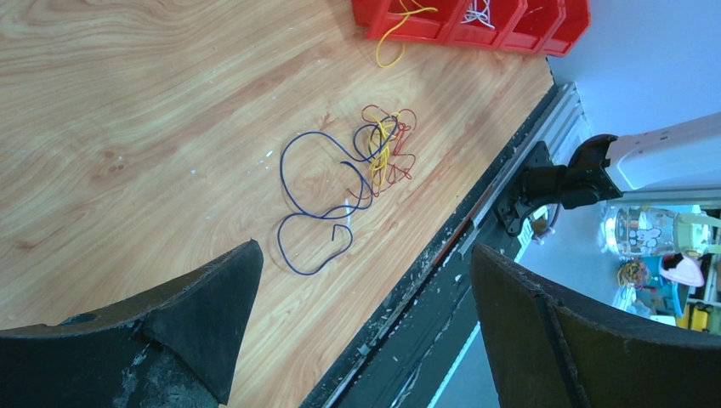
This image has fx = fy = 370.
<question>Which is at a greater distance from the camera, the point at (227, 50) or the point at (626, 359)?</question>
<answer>the point at (227, 50)</answer>
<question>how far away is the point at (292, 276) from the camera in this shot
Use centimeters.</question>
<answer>35.8 centimeters</answer>
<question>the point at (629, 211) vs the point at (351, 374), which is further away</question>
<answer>the point at (629, 211)</answer>
